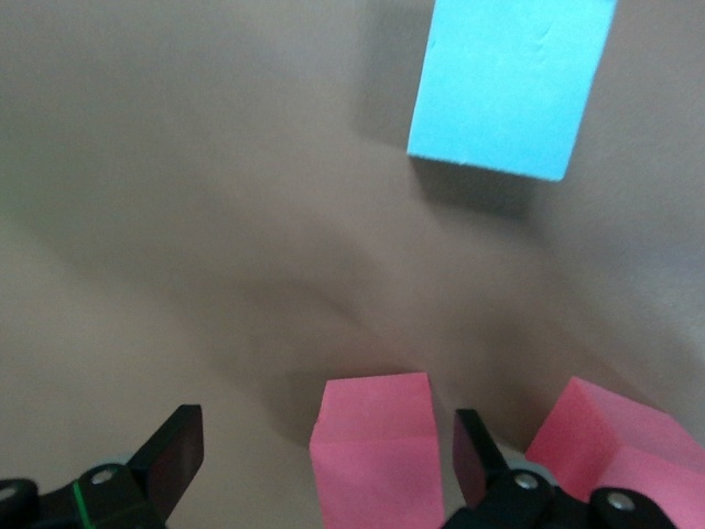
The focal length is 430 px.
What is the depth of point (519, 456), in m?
0.254
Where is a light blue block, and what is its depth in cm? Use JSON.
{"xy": [510, 65], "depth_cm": 14.5}
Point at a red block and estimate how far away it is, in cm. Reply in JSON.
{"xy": [376, 460], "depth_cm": 18.5}
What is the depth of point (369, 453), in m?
0.185
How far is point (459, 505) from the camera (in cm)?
26.5
